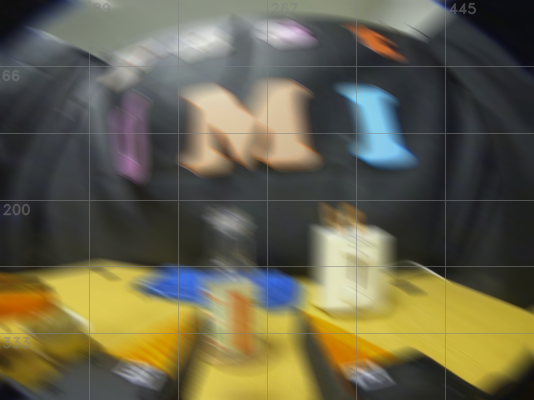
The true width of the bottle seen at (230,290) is 6 cm.
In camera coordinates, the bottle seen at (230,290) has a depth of 21 cm.
